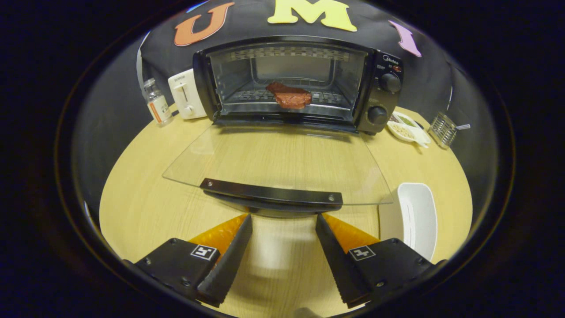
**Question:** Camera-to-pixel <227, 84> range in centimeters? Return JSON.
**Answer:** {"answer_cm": 23.4}

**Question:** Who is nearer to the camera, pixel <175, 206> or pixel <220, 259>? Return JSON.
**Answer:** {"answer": "pixel <220, 259>"}

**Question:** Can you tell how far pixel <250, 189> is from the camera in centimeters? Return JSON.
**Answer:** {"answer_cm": 12.2}

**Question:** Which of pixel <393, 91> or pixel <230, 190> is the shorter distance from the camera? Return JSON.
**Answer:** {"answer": "pixel <230, 190>"}

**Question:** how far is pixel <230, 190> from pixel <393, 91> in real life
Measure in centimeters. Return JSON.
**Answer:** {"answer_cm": 26.9}

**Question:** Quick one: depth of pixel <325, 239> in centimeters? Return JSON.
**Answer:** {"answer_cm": 10.3}

